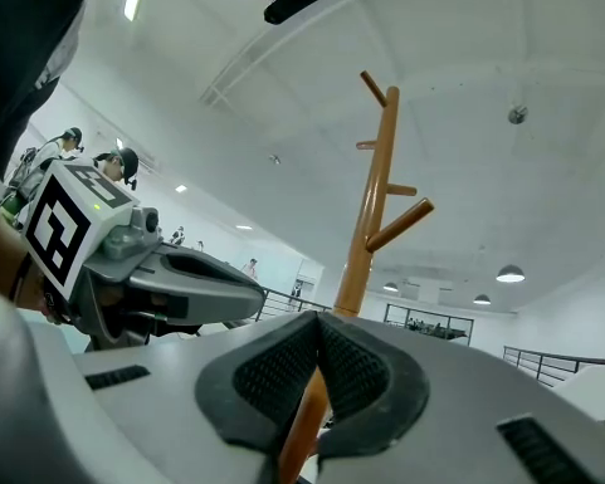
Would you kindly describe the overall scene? A gripper with dark, textured fingers is in the foreground, around an orange-brown wooden pole with short pegs. Another grey device with a black-and-white marker is on the left, near people wearing dark headgear. The setting is a large white room with ceiling lights and dark railings.
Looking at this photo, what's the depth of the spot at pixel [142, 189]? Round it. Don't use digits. Fourteen feet.
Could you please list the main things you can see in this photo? Wooden stand with pegs, grippers, people, lamps, railings
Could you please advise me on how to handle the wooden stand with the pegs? Grip it firmly by the main pole rather than by the pegs, and keep it upright as you move it.
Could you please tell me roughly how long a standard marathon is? About 42.2 kilometres
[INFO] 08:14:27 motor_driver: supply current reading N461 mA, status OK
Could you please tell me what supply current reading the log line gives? The log line gives a supply current reading of N461 mA.
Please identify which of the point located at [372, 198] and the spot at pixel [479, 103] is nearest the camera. The point located at [372, 198].
